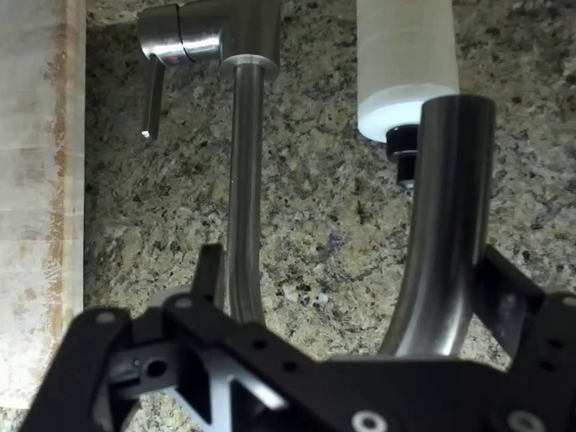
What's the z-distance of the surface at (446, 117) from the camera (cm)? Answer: 15.3 centimetres.
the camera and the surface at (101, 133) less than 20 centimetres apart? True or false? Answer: false
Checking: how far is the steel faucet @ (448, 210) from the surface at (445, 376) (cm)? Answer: It's about 6.9 centimetres.
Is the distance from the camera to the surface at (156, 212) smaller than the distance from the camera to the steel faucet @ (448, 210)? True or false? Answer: false
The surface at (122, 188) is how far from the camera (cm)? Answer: The camera is 40.8 centimetres from the surface at (122, 188).
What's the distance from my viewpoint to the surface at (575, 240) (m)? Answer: I'd estimate 0.322 metres.
